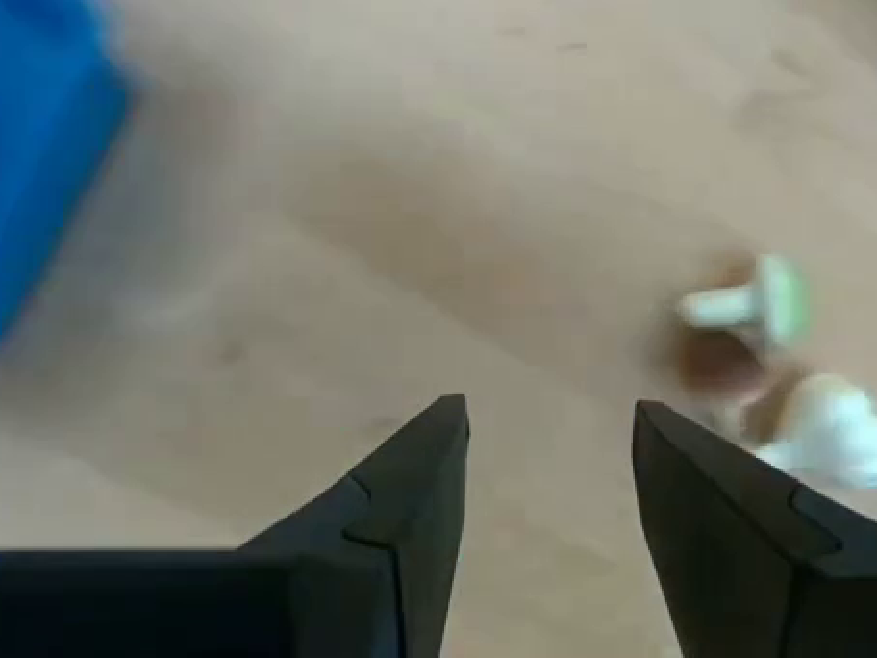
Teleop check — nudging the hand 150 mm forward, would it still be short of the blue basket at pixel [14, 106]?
No.
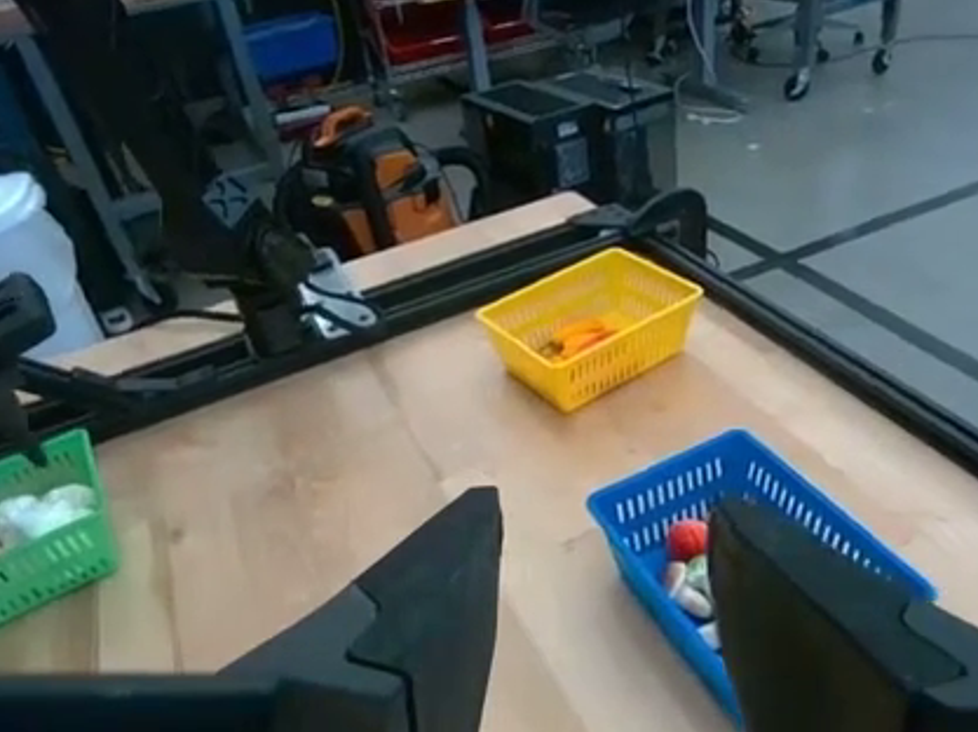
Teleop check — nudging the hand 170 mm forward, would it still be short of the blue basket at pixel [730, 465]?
Yes.
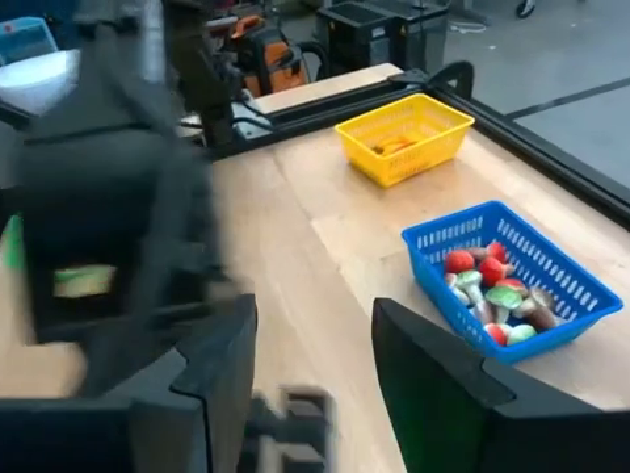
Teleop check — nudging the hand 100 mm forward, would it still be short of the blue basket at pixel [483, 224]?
Yes.
